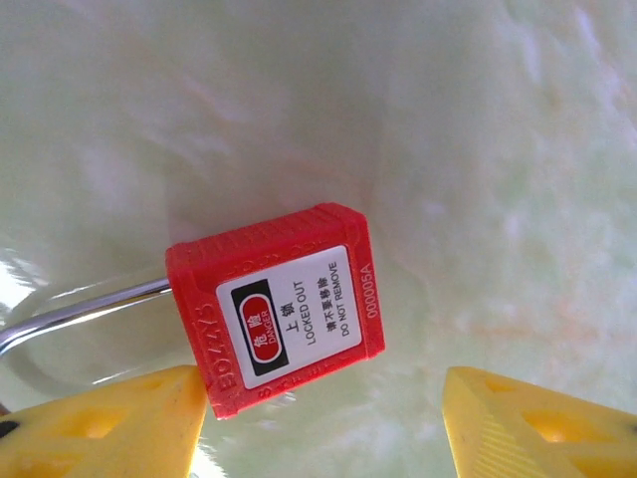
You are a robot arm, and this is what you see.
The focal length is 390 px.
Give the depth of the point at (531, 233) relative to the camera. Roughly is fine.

The depth of the point at (531, 233) is 14 centimetres.

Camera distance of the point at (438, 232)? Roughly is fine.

In this image, the depth of the point at (438, 232) is roughly 12 centimetres.

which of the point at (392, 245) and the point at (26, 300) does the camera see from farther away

Between the point at (26, 300) and the point at (392, 245), the one that lies farther from the camera is the point at (392, 245).

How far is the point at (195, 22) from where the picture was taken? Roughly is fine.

The distance from the camera to the point at (195, 22) is 8 centimetres.

